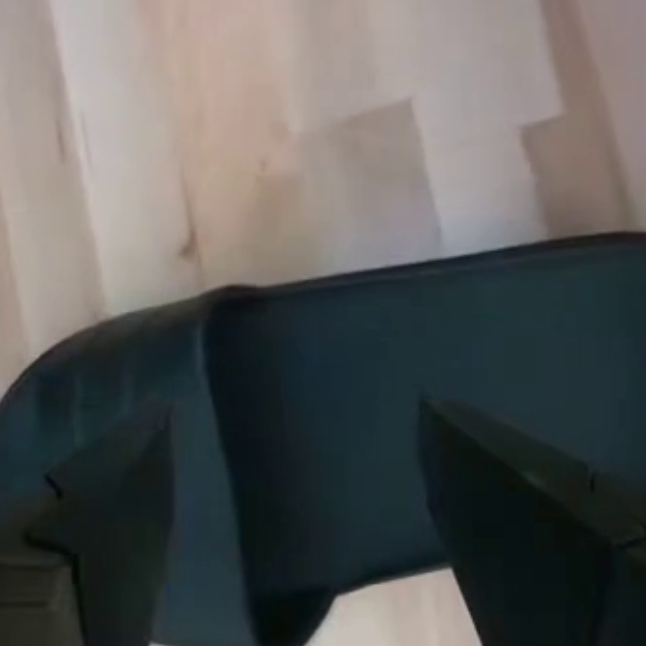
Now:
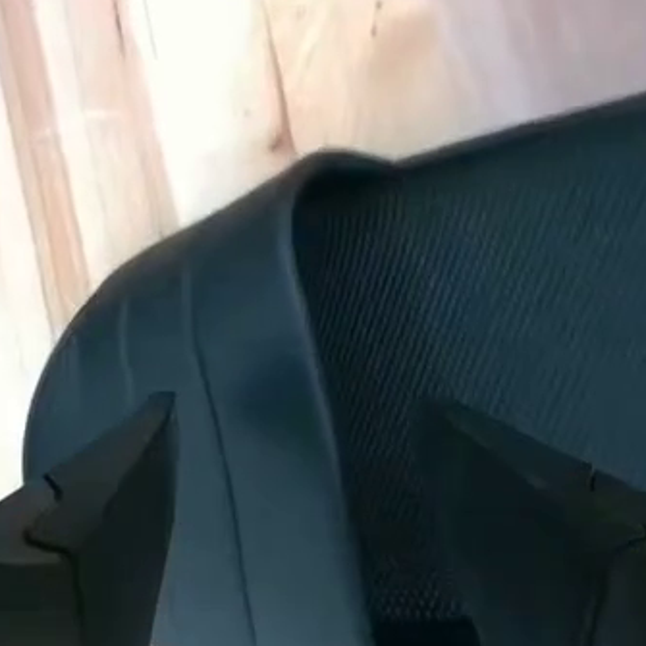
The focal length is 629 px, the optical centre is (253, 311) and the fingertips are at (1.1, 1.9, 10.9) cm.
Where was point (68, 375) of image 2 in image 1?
[18, 416]
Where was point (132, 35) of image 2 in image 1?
[72, 146]
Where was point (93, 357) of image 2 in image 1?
[49, 402]
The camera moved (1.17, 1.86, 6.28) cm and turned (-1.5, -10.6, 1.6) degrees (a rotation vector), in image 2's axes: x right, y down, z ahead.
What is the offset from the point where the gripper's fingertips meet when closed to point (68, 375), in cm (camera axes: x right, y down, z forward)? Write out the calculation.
Same point in image 1: (18, 416)
Lens distortion: small
Without the rotation = (18, 416) rotated by (1.5, 10.6, -1.6) degrees = (147, 399)
Parallax in x = 147 - 68 = 79 px
Pixels from centre = 147 - 253 = -106 px
Depth = (focal length × move right - pixels from centre × move ahead) / parallax = (629 × 1.17 - (-106) × 6.28) / 79 = (735.93 - (-665.68)) / 79 = 1401.61 / 79 = 17.7 cm
Right of the camera = (x - centre x) × depth / focal length = (68 - 253) × 17.7 / 629 = -5.2 cm
Down from the camera = (y - centre y) × depth / focal length = (375 - 311) × 17.7 / 629 = 1.8 cm
Offset = (right, down, depth) - fingertips = (-5.2, 1.8, 17.7) - (1.1, 1.9, 10.9) = (-6.3, -0.1, 6.8) cm
Would the fingertips close on that exact spot? no
